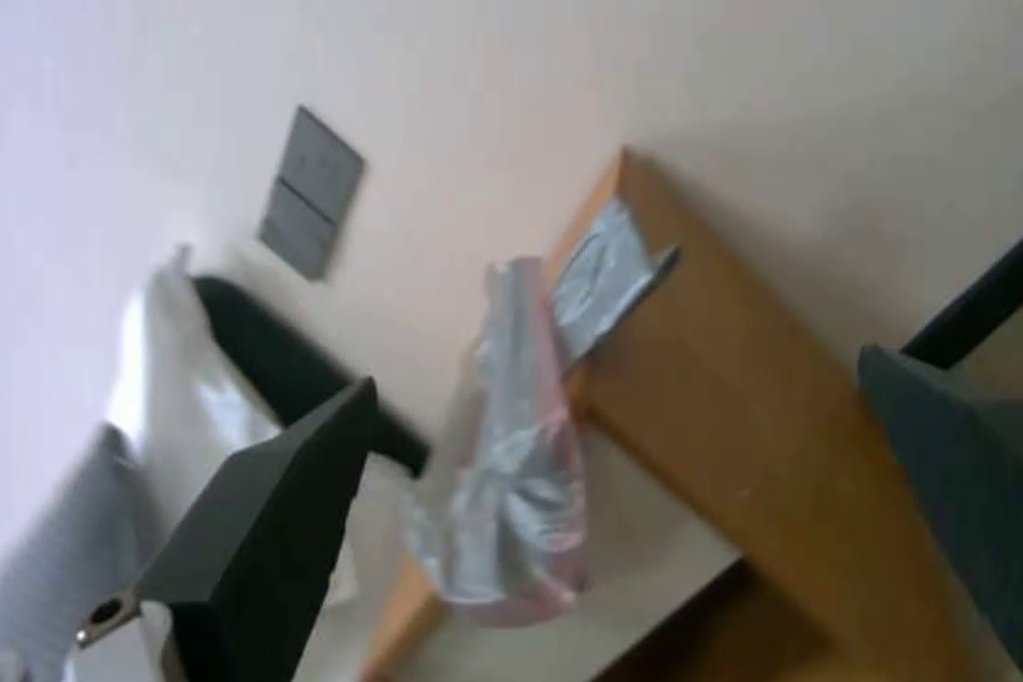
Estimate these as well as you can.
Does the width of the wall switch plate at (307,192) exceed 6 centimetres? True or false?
true
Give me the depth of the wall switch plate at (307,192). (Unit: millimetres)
~755 millimetres
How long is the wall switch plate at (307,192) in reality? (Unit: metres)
~0.171 metres
